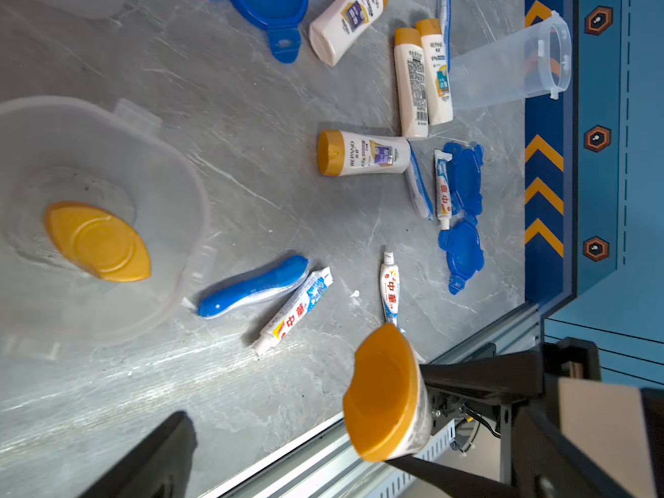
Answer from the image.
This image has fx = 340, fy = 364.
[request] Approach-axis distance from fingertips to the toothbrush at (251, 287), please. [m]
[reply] ~0.18 m.
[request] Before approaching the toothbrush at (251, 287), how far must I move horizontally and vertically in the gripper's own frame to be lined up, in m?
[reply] 0.09 m left and 0.08 m down.
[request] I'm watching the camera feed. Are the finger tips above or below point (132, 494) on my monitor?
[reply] Above.
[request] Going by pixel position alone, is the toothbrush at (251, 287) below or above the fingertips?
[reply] Above.
